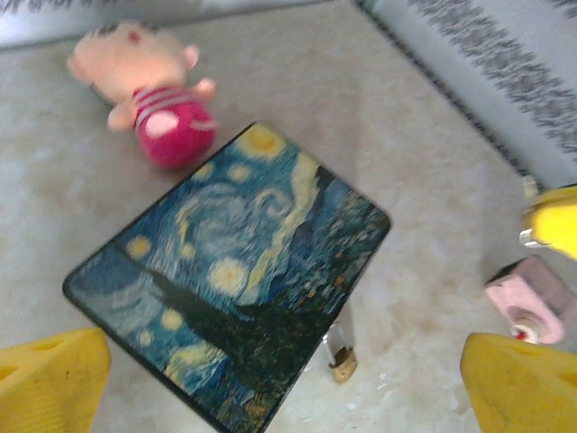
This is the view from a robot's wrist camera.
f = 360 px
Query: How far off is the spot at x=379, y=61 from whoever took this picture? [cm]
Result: 63.4 cm
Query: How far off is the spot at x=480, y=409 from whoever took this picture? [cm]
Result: 8.7 cm
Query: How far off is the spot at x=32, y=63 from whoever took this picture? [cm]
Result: 43.8 cm
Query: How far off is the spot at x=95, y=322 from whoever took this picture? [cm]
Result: 24.6 cm
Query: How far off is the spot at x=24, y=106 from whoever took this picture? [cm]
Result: 40.7 cm
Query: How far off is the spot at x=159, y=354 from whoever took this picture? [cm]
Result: 24.5 cm
